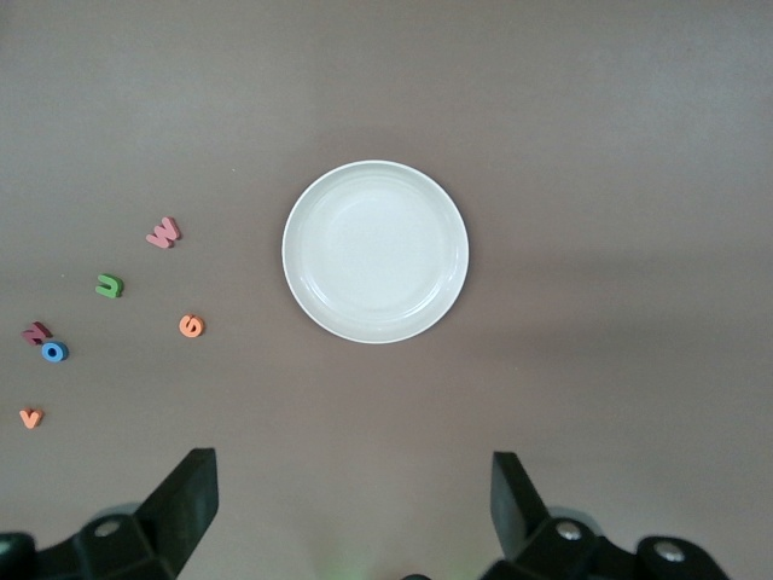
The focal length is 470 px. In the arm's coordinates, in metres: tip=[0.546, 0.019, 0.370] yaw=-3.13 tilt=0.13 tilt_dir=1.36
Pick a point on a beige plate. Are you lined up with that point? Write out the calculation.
Beige plate: at (376, 251)
Where the gripper would land: (385, 266)
Offset right in the picture ~ -0.011 m
Offset up in the picture ~ 0.016 m
Picture right, in the arm's axes = (cos(yaw), sin(yaw)) = (cos(-3.13), sin(-3.13)) = (-1.000, -0.012)
Picture up, in the arm's axes = (-sin(yaw), cos(yaw)) = (0.012, -1.000)
Move = offset right * picture right + offset up * picture up = -0.011 * (-1.000, -0.012) + 0.016 * (0.012, -1.000) = (0.011, -0.016) m
Goal = tip + move = (0.546, 0.019) + (0.011, -0.016) = (0.557, 0.003) m
Distance to move = sqrt(0.011**2 + (-0.016)**2) = 0.019 m
Lined up (within 0.02 m)? 0.019 < 0.02, so yes
